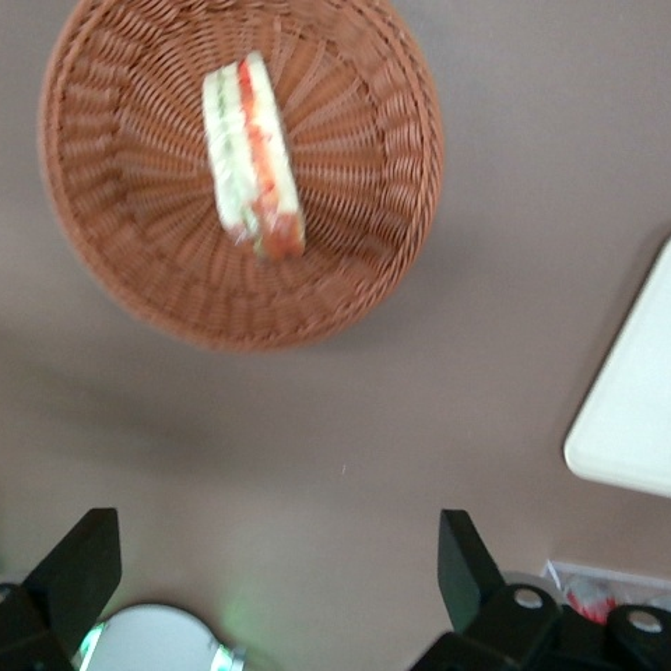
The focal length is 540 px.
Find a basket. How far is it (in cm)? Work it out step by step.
Position in the image: (122, 140)
Edges: (45, 175), (441, 175)
Size in the image = 441 - 45 = 396 px
True size ≈ 29.1 cm
Depth = focal length × true size / size in the image = 540 × 29.1 / 396 = 39.7 cm
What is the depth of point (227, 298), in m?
0.471
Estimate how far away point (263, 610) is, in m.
0.655
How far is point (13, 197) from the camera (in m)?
0.461
